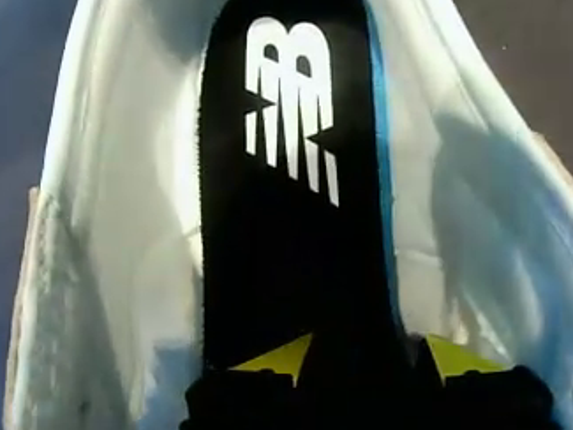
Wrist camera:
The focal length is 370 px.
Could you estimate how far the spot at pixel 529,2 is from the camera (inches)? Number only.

5.2

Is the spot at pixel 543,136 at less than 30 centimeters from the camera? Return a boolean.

True

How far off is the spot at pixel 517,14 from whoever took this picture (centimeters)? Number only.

13.2

